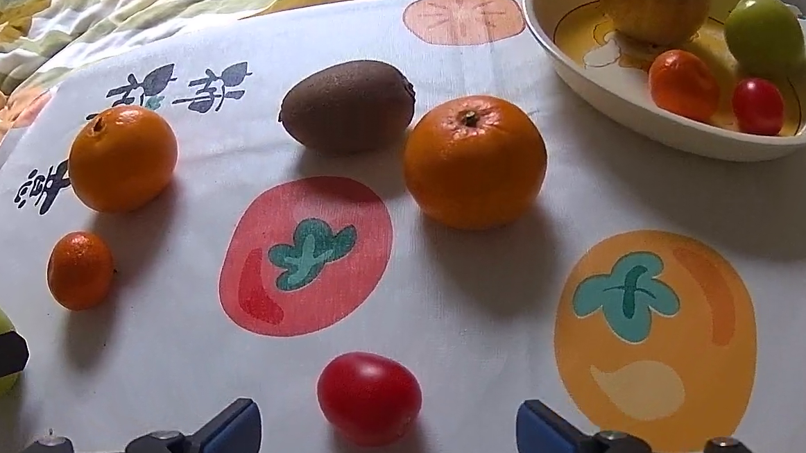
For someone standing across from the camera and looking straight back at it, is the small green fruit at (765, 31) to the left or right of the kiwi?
Left.

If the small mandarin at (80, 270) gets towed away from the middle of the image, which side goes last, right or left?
Right.

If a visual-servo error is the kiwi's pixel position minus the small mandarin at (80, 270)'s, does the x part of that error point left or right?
Right.

